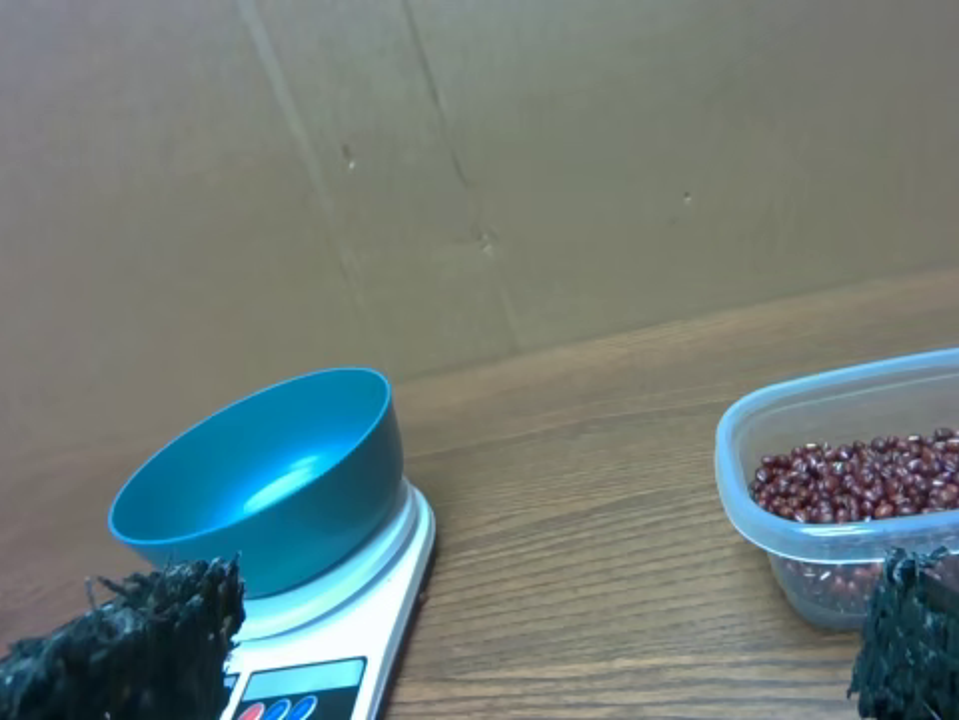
white scale position in the image ... <334, 651>
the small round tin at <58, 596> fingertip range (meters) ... Not in view.
